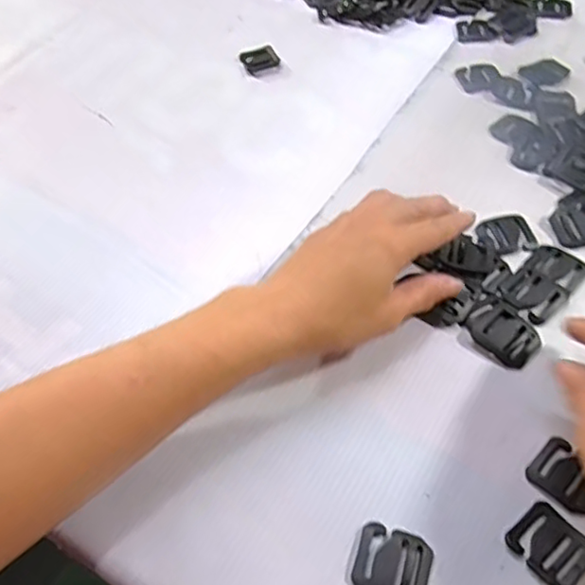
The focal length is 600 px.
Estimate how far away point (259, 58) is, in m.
0.528
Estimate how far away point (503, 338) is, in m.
0.349
